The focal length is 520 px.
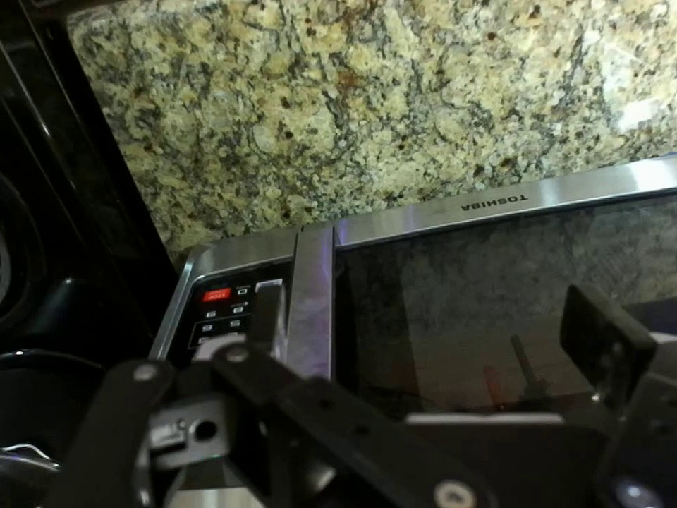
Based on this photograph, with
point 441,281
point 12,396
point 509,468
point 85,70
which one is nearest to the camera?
point 509,468

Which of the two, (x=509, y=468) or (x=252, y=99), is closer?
(x=509, y=468)

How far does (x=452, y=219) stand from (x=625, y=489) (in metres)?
0.333

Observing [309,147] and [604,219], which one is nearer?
[604,219]

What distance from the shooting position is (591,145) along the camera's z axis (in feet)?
1.417

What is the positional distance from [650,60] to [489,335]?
0.830ft

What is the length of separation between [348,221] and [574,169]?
197mm

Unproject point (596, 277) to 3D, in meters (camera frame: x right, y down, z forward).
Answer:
(0.169, 0.016, 0.342)

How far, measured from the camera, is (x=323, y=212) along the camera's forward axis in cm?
46.2

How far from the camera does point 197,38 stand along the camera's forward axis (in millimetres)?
378

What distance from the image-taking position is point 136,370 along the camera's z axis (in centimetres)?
10.4

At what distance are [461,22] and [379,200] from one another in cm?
15.4

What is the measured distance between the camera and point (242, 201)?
0.454 m

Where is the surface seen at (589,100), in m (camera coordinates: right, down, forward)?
(0.197, -0.121, 0.410)

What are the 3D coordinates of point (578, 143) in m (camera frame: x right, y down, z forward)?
(0.198, -0.091, 0.430)

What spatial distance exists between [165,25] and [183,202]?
14.6 centimetres

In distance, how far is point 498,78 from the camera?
39.9 centimetres

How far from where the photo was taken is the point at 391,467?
2.94 inches

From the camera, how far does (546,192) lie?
0.404m

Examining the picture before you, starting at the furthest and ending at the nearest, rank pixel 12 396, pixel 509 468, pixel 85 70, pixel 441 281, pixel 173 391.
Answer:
pixel 12 396 → pixel 85 70 → pixel 441 281 → pixel 173 391 → pixel 509 468

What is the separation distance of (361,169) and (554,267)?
173 mm

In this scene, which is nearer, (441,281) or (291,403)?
(291,403)

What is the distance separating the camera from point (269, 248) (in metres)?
0.413
